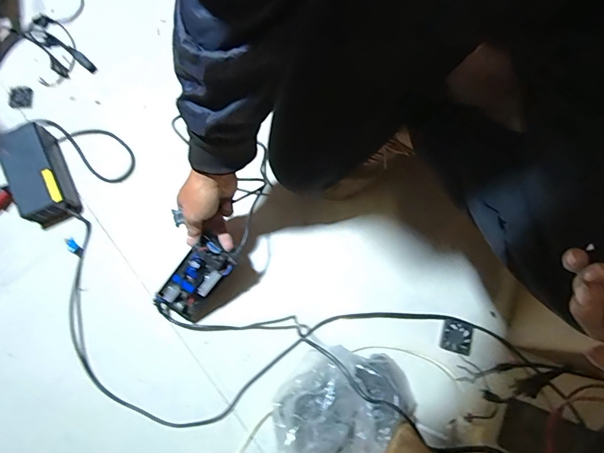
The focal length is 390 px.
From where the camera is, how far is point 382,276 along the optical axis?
0.689 meters

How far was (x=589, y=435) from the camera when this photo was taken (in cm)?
62.1

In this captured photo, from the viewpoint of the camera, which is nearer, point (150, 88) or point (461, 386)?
point (461, 386)

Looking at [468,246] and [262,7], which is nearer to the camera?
[262,7]

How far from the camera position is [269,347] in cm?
66.2

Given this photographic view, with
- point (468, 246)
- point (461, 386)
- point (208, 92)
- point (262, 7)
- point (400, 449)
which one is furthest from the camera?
point (468, 246)

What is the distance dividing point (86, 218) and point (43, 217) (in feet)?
0.249

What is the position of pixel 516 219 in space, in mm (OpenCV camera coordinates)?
(213, -7, 386)

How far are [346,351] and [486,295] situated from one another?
0.296m

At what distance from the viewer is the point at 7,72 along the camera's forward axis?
75.6 cm

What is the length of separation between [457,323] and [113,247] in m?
0.624

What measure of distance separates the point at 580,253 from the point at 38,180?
748 millimetres

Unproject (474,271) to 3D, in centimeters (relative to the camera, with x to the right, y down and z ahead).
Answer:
(30.5, 8.0, 68.4)

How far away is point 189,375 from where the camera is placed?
2.125 ft

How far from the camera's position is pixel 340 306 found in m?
0.681

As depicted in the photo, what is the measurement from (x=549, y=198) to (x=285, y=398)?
44.2 cm

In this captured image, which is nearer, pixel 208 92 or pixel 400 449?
pixel 208 92

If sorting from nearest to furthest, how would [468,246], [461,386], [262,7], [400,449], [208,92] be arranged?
[262,7] → [208,92] → [400,449] → [461,386] → [468,246]

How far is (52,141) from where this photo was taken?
28.36 inches

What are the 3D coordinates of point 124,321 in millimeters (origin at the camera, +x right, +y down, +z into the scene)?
(-303, 163, 663)

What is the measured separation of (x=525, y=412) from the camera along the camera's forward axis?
2.201ft

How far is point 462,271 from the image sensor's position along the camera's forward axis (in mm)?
681

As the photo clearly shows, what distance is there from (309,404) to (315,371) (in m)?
0.054
